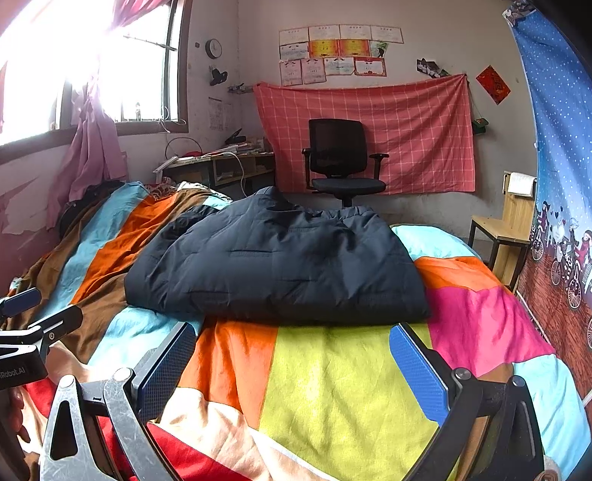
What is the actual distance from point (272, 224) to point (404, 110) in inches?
72.85

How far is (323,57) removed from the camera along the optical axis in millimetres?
1576

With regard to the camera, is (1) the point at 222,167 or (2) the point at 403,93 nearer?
(1) the point at 222,167

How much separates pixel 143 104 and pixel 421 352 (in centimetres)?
158.8

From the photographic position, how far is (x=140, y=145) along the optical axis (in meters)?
0.95

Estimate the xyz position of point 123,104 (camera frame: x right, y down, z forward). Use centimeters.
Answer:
(-94.3, -78.1, 86.0)

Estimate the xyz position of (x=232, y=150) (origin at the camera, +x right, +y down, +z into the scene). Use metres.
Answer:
(-0.432, -0.629, 1.484)

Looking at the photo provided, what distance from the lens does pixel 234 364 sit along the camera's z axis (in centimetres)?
26.4

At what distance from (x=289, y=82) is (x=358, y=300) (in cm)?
208.6

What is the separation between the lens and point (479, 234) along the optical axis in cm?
170.1

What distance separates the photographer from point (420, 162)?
5.500 ft

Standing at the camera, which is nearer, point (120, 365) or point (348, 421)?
point (348, 421)

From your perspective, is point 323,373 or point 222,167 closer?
point 323,373

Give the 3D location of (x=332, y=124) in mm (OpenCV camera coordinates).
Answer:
(287, -907, 1653)

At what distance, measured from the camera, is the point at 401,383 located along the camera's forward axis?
0.20 m

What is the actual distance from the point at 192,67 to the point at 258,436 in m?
1.89

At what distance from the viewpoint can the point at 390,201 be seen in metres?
1.90

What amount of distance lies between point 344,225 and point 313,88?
1.84 meters

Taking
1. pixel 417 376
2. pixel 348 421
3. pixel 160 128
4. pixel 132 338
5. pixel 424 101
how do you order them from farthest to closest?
1. pixel 424 101
2. pixel 160 128
3. pixel 132 338
4. pixel 348 421
5. pixel 417 376

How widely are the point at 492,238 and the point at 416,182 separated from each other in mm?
1095

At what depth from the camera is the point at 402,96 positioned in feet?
4.98

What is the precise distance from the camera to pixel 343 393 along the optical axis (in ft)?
0.68

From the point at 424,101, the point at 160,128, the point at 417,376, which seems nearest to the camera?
the point at 417,376
